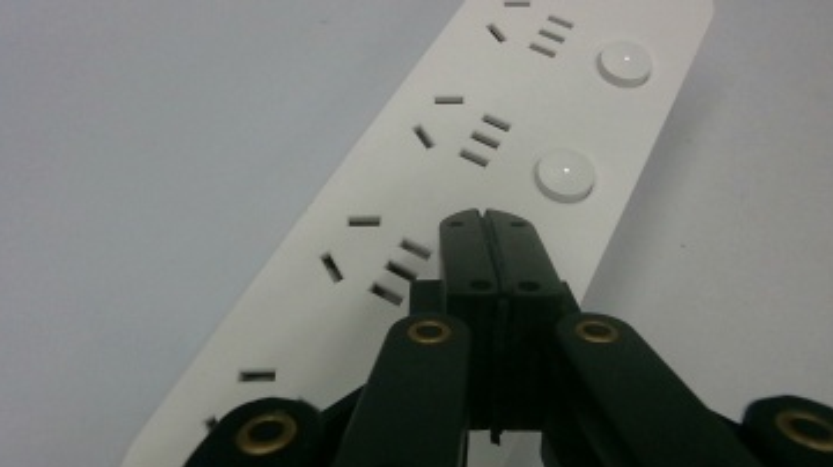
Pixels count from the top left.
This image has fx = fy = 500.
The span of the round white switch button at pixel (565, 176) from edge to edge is 15 mm.
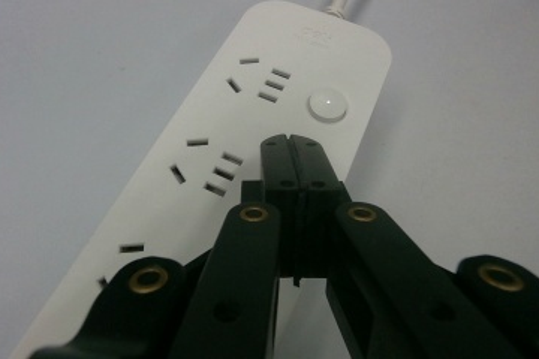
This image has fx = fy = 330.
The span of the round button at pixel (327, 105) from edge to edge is 16 mm.
